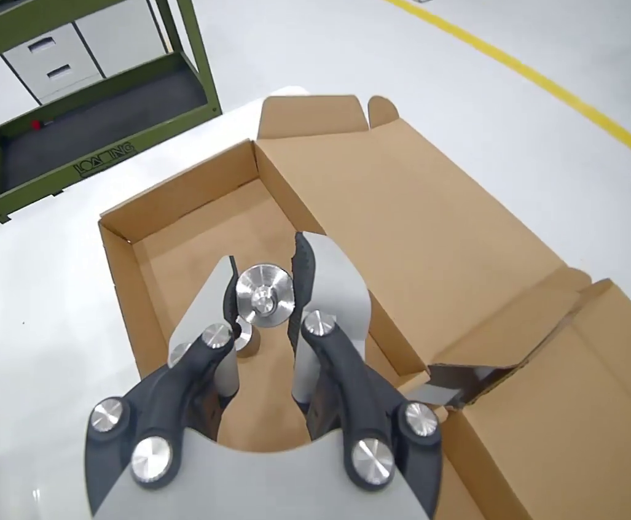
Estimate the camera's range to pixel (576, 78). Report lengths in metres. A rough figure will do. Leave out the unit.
1.41
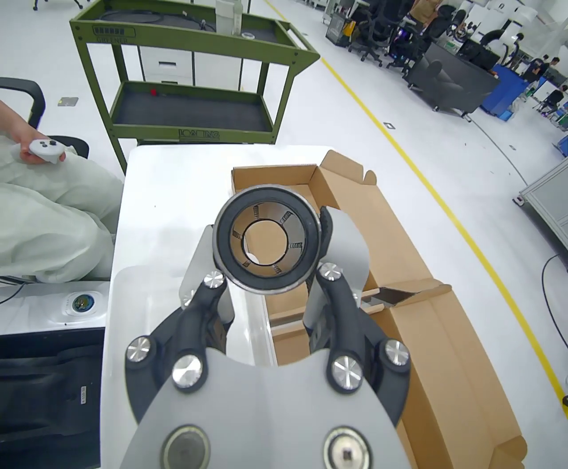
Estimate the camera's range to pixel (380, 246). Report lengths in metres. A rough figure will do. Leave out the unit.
0.46
